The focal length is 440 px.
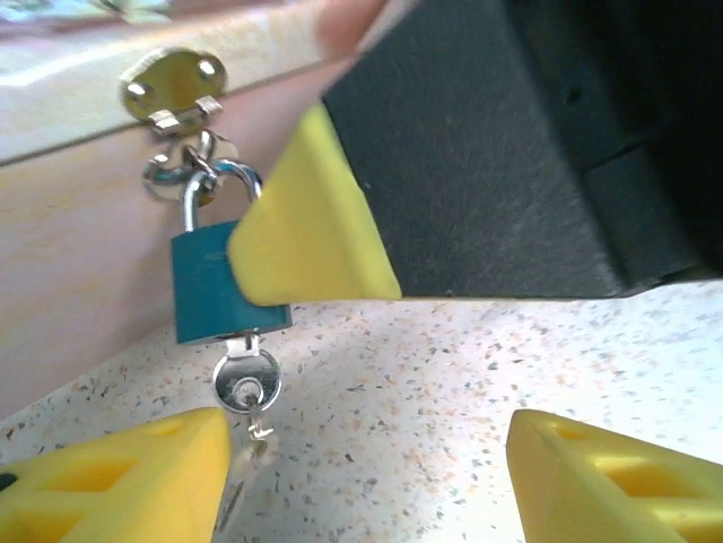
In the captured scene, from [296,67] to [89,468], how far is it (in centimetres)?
10.0

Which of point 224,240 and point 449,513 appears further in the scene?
point 449,513

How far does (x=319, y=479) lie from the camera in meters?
0.158

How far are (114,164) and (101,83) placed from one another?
0.018m

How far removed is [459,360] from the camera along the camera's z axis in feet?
0.616

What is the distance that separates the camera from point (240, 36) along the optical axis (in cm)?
9.9

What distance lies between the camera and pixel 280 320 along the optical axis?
93 millimetres

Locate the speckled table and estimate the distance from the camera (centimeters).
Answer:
(475, 352), 19.0 centimeters

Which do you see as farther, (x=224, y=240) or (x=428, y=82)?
(x=224, y=240)

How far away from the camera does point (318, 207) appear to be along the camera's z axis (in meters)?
0.073

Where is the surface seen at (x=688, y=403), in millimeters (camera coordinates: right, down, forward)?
(142, 57, 189)

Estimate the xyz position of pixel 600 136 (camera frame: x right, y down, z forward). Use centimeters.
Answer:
(3.4, -1.9, 6.2)

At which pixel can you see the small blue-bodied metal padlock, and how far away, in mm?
(209,299), 90 mm

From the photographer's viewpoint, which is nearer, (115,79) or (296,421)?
(115,79)

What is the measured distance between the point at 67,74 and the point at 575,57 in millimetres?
87

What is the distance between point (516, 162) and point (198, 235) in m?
0.065

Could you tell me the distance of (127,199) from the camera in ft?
0.341

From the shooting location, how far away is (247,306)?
9.0cm

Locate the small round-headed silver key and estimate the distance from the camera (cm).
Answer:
[246,384], 9.7 cm

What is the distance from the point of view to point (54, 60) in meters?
0.079

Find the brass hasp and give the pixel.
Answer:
(171,85)
